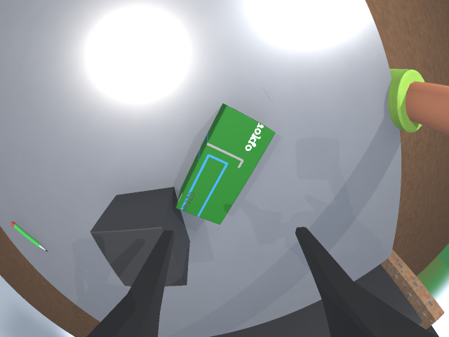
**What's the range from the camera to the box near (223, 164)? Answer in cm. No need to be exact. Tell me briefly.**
17 cm or so.

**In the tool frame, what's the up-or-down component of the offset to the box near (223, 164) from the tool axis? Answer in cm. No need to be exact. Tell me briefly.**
1 cm up in the tool frame.

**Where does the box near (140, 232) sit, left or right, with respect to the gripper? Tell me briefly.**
Confirmed: left.

